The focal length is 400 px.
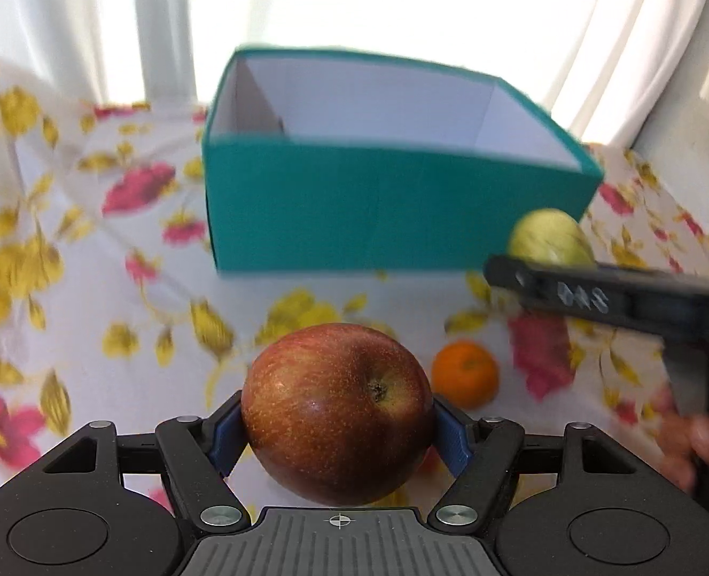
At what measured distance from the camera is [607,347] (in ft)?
0.93

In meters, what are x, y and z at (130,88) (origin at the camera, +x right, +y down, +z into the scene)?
(-0.296, -0.272, 0.427)

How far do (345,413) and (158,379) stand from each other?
6.50 inches

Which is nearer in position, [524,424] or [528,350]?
[524,424]

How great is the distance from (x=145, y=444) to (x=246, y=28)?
46.6cm

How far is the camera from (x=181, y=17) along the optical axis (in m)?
0.35

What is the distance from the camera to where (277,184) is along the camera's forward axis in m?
0.22

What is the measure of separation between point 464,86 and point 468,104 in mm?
24

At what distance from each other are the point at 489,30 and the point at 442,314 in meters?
0.42

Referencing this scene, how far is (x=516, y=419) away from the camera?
0.23m

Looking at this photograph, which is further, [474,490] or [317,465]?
[317,465]

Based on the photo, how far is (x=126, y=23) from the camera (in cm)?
35.1

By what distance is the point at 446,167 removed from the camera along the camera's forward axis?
0.23m

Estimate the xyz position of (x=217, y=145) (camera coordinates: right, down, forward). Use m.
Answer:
(-0.073, -0.077, 0.197)

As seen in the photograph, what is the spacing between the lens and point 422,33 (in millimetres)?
439

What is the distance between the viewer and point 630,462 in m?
0.07

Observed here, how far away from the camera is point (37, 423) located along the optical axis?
176mm

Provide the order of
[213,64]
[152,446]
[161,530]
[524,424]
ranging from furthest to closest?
[213,64]
[524,424]
[152,446]
[161,530]

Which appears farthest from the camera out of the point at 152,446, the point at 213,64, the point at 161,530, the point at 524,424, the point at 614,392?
the point at 213,64

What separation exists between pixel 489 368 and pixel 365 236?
0.12 metres

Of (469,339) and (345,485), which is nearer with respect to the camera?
(345,485)

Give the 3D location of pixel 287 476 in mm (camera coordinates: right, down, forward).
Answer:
(-18, 52, 101)

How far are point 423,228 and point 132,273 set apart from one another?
20.2 cm
